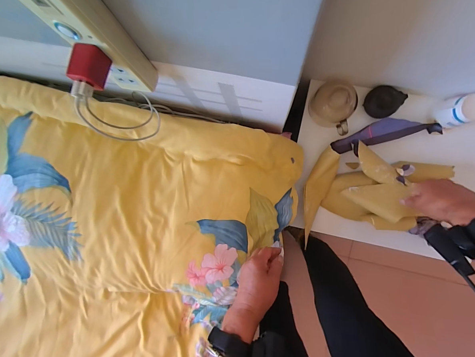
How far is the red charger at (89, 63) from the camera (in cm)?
26.0
